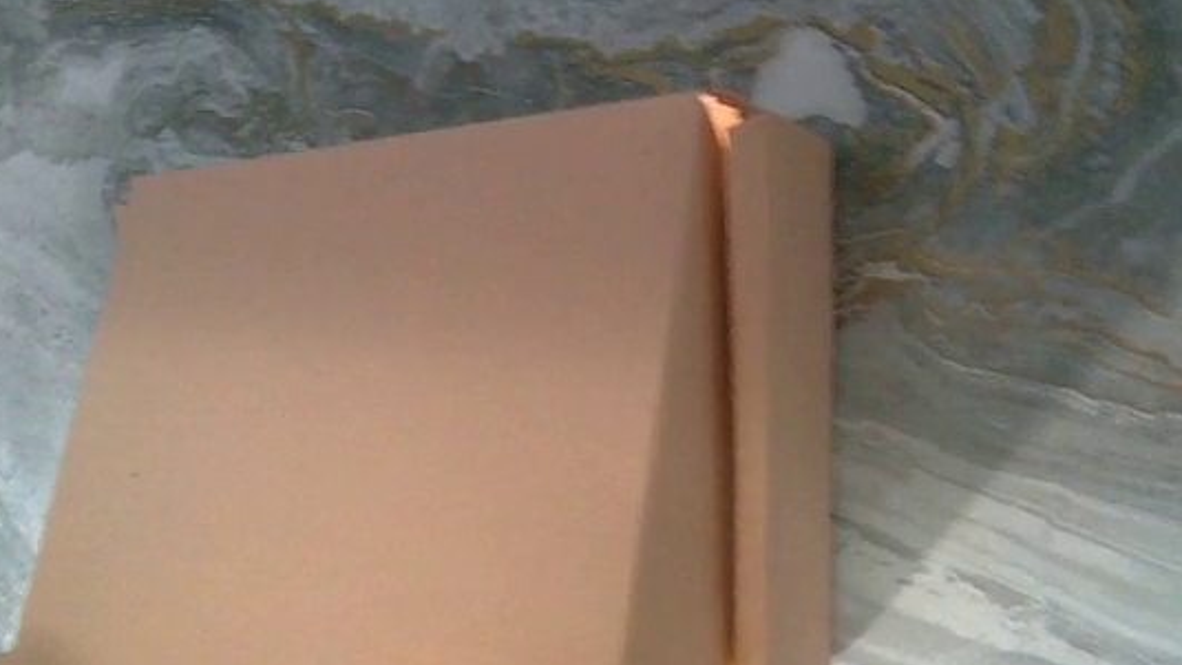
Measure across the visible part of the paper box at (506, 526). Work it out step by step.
Actual span ≈ 15.6 cm
Opposite edges: (44, 538), (826, 518)
Span in pixels = √((826 - 44)² + (538 - 518)²) = 782 px
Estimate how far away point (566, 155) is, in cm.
13.3
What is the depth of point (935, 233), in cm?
14.8
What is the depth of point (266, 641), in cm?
14.4
